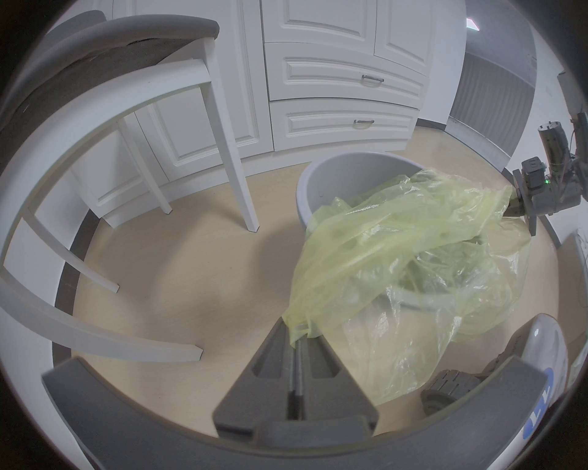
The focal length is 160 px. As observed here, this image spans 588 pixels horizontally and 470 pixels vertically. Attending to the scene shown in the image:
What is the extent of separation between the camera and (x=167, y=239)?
1.386 ft

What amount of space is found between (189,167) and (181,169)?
0.032 metres

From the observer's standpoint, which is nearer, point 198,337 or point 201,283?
point 198,337

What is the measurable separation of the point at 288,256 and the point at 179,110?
1.708ft

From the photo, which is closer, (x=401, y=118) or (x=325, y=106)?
(x=325, y=106)

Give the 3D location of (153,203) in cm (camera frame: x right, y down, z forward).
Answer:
(-56.3, -12.9, 50.3)

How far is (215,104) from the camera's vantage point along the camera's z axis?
0.178 m

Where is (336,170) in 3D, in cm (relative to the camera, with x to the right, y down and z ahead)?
(6.1, -9.4, 21.4)

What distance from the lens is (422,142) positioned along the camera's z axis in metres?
0.925

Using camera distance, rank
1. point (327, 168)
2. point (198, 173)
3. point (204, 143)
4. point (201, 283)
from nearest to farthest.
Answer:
point (327, 168), point (201, 283), point (204, 143), point (198, 173)

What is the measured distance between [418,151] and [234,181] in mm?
1143

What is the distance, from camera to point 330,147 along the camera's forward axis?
614 mm

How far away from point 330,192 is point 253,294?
255 millimetres

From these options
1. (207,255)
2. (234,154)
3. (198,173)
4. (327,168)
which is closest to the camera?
(327,168)

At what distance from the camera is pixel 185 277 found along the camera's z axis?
0.349 metres

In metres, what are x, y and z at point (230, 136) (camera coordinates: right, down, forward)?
(-0.108, -0.170, 0.234)

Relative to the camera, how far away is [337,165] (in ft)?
0.690

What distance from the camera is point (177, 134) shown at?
36.7 cm

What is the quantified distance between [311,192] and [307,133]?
0.492m

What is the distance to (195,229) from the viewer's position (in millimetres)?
443

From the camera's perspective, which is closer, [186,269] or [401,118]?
[186,269]

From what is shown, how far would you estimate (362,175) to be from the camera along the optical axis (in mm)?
236

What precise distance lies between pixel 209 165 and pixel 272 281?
0.454 meters
